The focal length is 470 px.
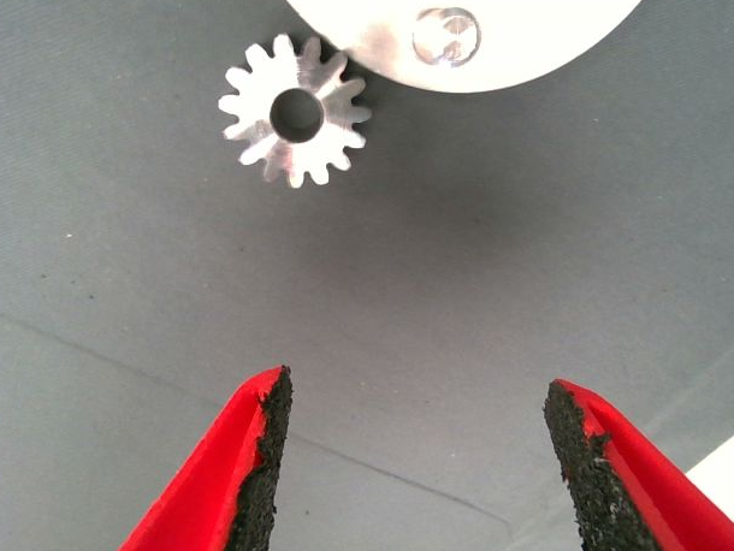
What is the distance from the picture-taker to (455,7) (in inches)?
5.30

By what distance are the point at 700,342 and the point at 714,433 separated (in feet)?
0.225

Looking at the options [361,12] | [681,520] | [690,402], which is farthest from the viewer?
[690,402]

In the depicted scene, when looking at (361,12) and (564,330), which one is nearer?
(361,12)

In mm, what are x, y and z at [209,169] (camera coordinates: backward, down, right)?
(-159, -36, -53)

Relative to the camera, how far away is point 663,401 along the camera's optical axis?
228mm

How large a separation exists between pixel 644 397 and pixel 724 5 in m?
0.168

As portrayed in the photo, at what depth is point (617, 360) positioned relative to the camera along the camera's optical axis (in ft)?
0.701

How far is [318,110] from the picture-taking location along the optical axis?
139 mm

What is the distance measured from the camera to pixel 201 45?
0.466 ft

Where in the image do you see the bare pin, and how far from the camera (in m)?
(447, 36), 0.117 m

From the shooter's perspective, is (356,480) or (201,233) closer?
(201,233)

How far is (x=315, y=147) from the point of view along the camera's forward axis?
0.136 metres

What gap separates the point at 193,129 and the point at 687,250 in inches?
7.74

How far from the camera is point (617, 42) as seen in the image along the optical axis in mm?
151

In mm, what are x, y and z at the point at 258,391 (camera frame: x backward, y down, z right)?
(-84, 21, -19)

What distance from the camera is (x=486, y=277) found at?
0.188 meters

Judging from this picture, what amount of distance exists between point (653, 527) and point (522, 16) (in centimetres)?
13.6
